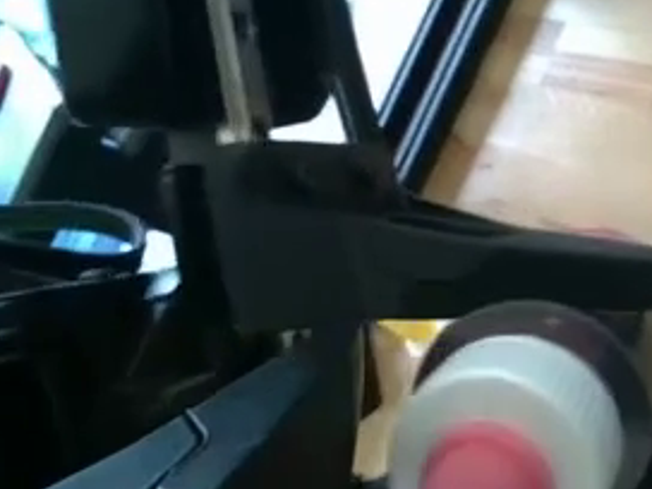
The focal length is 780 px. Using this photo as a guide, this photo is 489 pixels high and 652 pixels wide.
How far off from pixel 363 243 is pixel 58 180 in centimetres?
85.9

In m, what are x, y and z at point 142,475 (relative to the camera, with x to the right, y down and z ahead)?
(-0.015, 0.019, 0.068)

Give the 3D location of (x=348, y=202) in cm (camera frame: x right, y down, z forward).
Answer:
(0.5, -0.8, 14.0)

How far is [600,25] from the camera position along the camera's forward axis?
0.47m

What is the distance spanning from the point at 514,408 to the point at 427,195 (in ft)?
1.55

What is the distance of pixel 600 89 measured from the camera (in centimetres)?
44.8

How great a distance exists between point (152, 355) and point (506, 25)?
0.47m

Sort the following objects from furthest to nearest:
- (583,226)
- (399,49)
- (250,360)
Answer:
1. (399,49)
2. (583,226)
3. (250,360)

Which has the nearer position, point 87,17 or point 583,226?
point 87,17

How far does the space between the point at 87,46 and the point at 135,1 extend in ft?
0.04

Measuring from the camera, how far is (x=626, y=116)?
42.4 cm

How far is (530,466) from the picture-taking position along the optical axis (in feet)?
0.26

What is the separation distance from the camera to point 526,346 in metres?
0.09

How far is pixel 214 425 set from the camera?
0.251ft

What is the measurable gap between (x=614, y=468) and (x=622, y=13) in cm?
43.0

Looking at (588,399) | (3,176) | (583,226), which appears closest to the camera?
(588,399)

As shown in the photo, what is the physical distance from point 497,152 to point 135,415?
0.41 m

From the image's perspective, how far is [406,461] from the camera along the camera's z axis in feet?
0.29

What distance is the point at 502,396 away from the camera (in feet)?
0.28

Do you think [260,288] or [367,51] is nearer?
[260,288]

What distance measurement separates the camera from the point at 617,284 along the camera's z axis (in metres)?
0.11

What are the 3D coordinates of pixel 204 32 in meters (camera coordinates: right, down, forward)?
(-0.020, -0.037, 0.138)

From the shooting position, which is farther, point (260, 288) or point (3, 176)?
point (3, 176)
